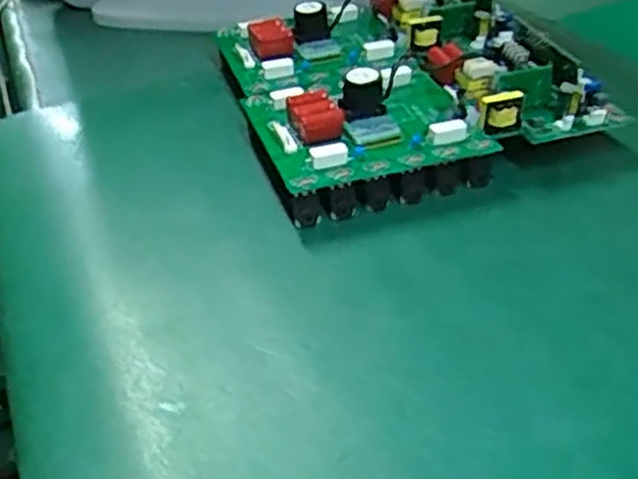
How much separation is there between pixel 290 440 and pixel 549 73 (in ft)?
0.999

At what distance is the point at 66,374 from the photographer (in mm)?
363

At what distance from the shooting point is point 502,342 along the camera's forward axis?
1.219 feet

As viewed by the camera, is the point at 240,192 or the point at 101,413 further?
the point at 240,192

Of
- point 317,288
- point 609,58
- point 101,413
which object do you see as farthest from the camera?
point 609,58

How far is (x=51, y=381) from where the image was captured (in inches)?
14.26

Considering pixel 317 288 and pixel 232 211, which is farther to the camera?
pixel 232 211

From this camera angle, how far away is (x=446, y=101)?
1.608 ft

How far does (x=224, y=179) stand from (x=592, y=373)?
268 mm

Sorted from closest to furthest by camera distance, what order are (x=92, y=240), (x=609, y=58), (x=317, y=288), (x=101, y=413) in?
1. (x=101, y=413)
2. (x=317, y=288)
3. (x=92, y=240)
4. (x=609, y=58)

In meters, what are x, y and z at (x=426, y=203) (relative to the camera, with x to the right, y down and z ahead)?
(0.067, -0.023, 0.468)

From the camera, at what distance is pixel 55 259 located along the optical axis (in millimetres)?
447

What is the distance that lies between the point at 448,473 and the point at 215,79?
40.0 cm

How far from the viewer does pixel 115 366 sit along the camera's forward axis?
362mm

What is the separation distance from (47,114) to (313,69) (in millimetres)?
219

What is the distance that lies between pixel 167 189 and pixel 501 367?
0.266 m

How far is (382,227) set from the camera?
0.451 metres

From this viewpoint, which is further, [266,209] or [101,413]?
[266,209]

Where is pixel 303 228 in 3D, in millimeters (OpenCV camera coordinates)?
(-10, -6, 448)

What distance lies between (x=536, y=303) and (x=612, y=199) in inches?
4.54

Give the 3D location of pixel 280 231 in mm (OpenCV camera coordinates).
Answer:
(-24, -5, 452)

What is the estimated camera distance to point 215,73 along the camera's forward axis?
0.614m

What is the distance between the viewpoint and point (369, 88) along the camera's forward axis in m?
0.467
